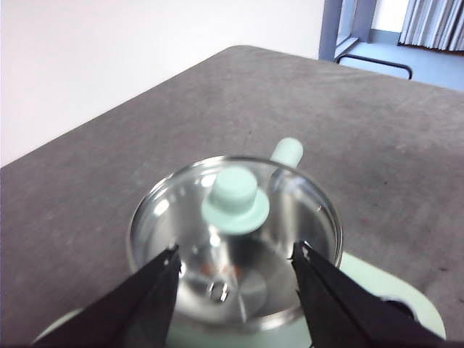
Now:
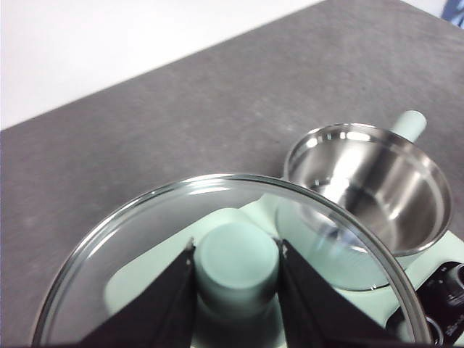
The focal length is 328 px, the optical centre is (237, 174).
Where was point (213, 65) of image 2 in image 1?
[85, 143]
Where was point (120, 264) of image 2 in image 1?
out of view
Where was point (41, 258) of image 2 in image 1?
out of view
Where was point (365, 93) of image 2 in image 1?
[252, 136]
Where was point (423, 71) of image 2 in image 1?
[304, 104]
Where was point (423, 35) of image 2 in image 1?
[297, 74]
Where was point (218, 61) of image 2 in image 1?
[91, 137]
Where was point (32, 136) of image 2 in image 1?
out of view
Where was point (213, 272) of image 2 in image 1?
moved
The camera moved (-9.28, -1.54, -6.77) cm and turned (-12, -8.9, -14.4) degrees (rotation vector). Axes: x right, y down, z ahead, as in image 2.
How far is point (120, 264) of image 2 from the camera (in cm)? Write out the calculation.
In image 1: out of view, so can't triangulate
Depth by eye: about 15.8 cm
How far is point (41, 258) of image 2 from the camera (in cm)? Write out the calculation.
In image 1: out of view, so can't triangulate
Depth by eye: about 40.6 cm
